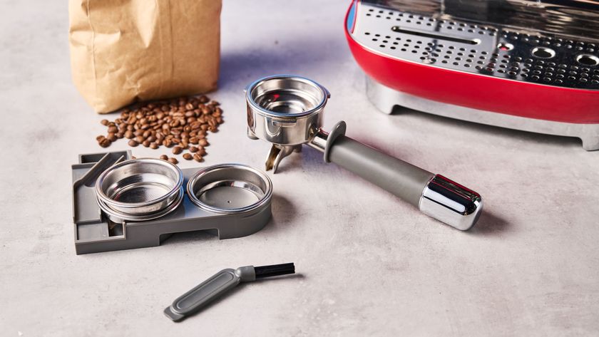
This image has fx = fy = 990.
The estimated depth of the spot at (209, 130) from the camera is 78.9cm.
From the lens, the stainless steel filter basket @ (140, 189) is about 69.8cm away.
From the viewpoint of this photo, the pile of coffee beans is 78.2cm away.
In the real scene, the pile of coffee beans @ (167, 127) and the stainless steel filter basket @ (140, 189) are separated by 9.6cm, point to point.
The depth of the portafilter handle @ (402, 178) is 69.0cm.
